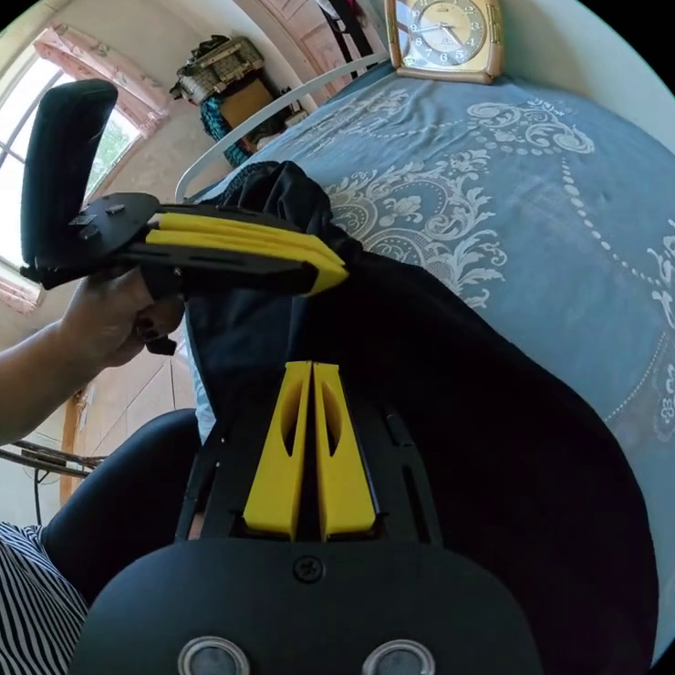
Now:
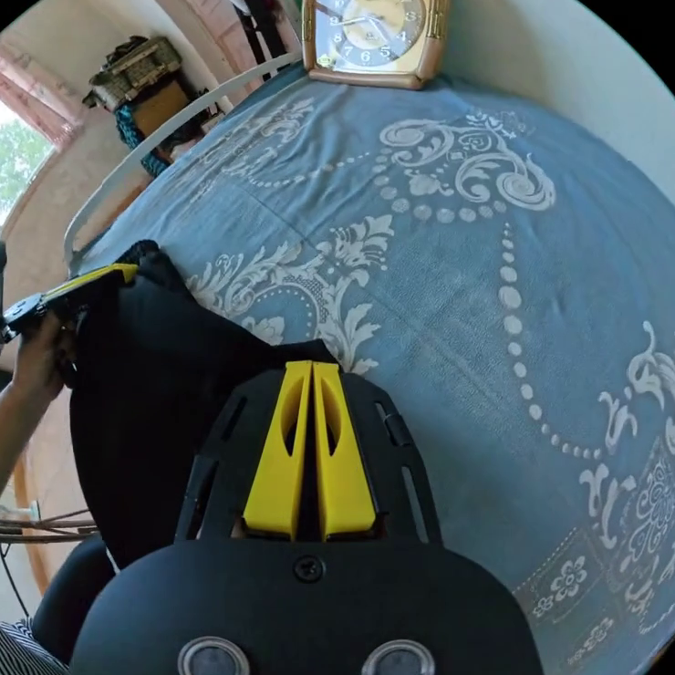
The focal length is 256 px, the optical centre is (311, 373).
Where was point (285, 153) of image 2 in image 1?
[395, 120]
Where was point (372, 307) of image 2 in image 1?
[484, 189]
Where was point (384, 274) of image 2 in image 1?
[488, 175]
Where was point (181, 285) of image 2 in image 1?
[318, 193]
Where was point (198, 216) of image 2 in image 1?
[326, 157]
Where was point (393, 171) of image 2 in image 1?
[481, 128]
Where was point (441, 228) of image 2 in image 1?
[521, 156]
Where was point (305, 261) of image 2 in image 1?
[429, 170]
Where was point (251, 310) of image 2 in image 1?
[391, 195]
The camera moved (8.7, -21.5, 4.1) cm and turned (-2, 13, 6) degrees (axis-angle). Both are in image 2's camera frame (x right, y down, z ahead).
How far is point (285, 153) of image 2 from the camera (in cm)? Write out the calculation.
In image 1: (395, 120)
Lens distortion: too large to triangulate
Depth by eye ≈ 37.1 cm
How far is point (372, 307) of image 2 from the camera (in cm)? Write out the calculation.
In image 1: (484, 189)
Lens distortion: too large to triangulate
Depth by eye ≈ 24.1 cm
